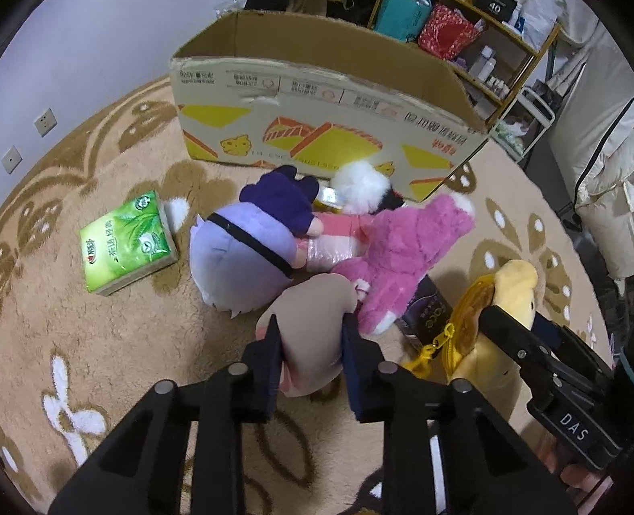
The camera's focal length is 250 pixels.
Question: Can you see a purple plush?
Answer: yes

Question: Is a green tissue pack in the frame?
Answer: yes

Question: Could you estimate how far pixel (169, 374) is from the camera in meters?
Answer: about 0.134 meters

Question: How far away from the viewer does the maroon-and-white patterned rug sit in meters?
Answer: This image doesn't seem to have a maroon-and-white patterned rug in it.

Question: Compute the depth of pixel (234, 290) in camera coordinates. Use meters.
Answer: about 0.140 meters

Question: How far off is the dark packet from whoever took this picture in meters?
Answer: about 0.180 meters

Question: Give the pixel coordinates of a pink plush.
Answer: (404, 253)

